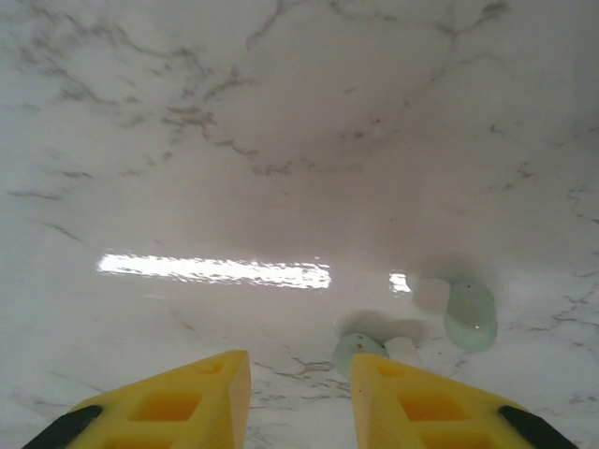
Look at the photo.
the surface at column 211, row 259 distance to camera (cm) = 11.8
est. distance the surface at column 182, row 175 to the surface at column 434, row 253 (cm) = 7.8
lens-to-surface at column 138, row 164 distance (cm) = 10.8
